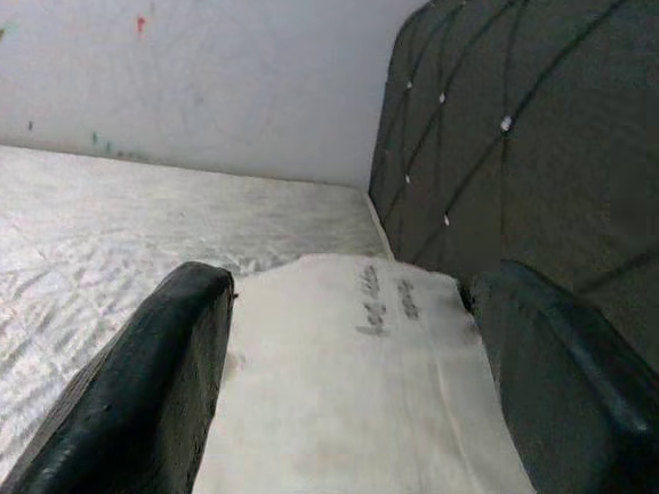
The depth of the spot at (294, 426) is 34.5cm.
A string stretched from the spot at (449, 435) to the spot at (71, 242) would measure 78.7cm.
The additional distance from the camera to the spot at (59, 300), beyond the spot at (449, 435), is 35.8cm.
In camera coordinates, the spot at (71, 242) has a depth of 85.5cm.
